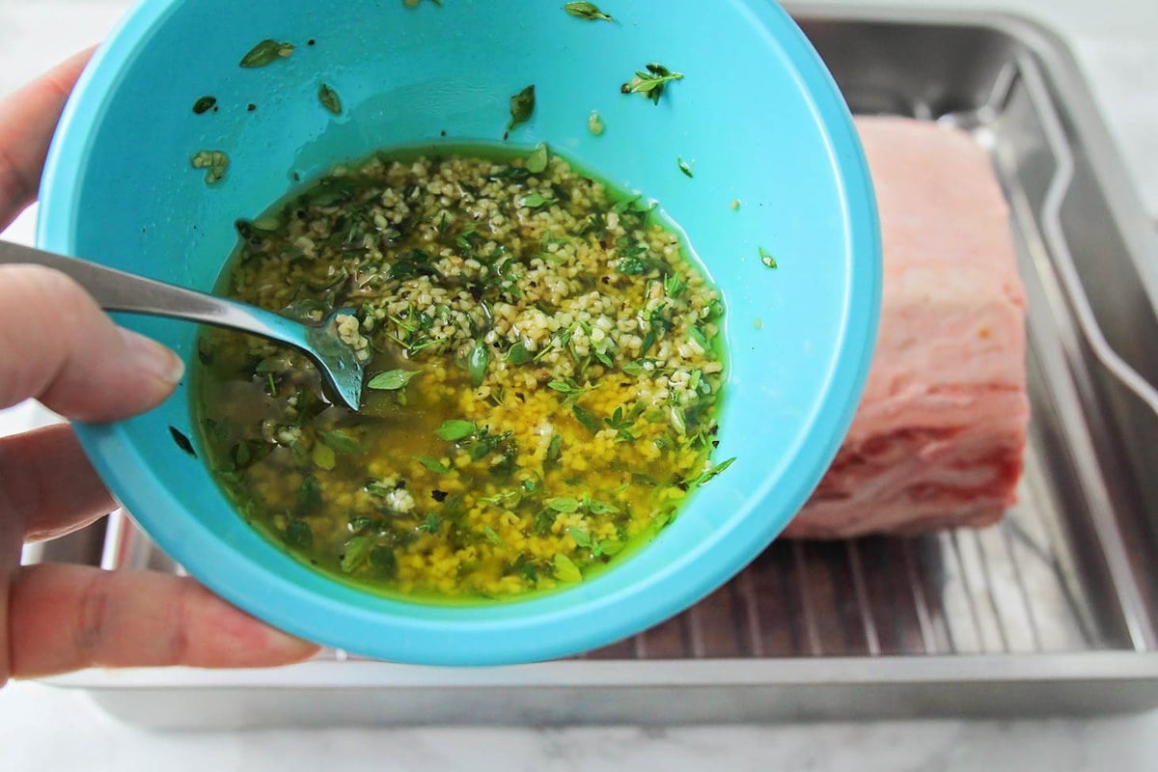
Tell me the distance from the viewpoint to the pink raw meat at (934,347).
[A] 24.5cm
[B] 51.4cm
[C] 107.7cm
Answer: B
